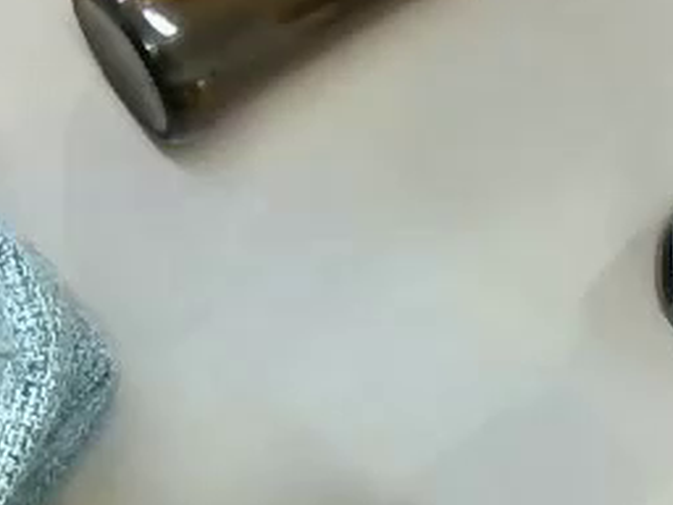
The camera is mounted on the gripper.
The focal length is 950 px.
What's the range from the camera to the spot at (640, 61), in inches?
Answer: 12.2
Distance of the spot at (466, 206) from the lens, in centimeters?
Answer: 28.5
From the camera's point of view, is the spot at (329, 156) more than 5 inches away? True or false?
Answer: True.
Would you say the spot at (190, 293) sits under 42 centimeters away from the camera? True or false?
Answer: True.
